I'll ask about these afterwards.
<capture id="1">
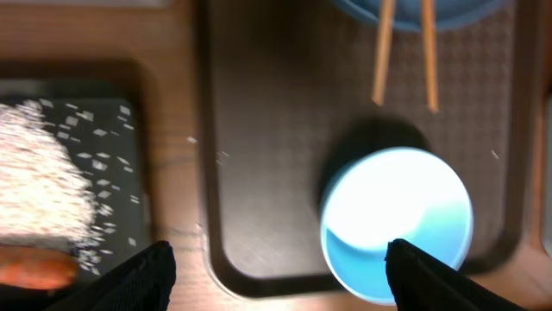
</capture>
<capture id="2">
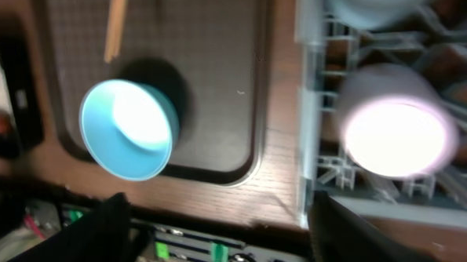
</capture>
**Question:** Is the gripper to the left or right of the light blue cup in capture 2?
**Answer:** Right

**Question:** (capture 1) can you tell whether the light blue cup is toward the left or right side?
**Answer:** Right

